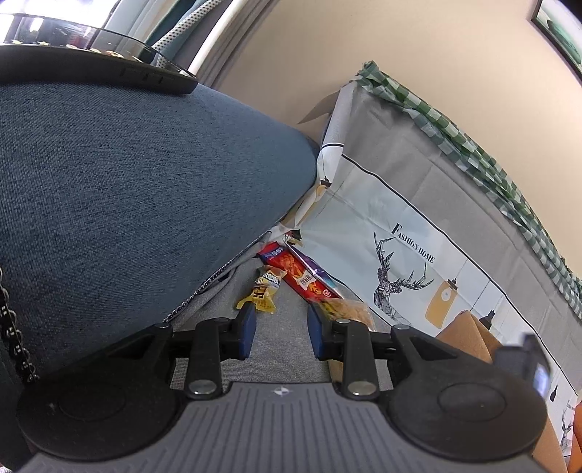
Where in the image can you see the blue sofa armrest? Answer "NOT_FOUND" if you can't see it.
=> (127,204)
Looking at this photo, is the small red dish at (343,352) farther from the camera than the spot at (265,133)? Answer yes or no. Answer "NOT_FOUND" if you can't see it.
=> NOT_FOUND
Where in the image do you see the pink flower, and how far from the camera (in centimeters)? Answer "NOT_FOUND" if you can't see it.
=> NOT_FOUND
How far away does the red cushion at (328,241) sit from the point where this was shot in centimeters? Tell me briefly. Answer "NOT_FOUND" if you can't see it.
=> NOT_FOUND
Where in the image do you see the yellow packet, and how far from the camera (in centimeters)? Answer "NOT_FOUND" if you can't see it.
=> (264,289), 30.0 cm
